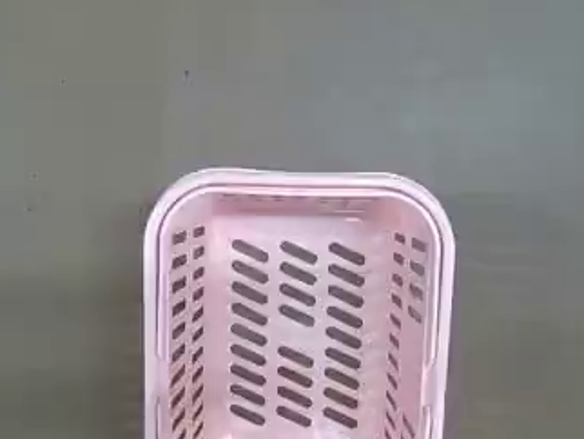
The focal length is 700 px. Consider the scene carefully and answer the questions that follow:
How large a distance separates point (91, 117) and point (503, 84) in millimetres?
342

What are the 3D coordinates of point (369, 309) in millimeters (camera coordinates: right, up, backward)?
(66, -78, -601)

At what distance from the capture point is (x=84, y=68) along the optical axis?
598mm

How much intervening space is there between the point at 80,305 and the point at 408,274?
0.938 feet

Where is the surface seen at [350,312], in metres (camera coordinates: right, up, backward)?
(0.051, -0.081, -0.602)

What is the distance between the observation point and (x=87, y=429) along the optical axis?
0.611 m

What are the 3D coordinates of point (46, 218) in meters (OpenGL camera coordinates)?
(-0.210, 0.000, -0.604)

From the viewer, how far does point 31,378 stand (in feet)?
2.001

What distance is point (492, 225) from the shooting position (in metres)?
0.599

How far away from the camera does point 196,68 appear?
597 millimetres

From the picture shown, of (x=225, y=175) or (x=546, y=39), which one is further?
(x=546, y=39)

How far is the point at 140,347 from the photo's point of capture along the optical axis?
1.992 ft

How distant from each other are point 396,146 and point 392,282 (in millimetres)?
114

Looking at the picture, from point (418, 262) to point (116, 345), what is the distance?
0.280 m

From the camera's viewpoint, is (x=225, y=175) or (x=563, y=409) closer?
(x=225, y=175)

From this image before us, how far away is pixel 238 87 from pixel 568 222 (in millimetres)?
299

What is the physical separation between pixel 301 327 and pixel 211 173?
8.03 inches

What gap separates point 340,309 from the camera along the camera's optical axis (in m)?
0.602

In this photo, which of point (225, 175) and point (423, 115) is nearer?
point (225, 175)

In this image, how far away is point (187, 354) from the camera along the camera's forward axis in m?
0.529

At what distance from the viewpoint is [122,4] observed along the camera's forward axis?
59.6cm
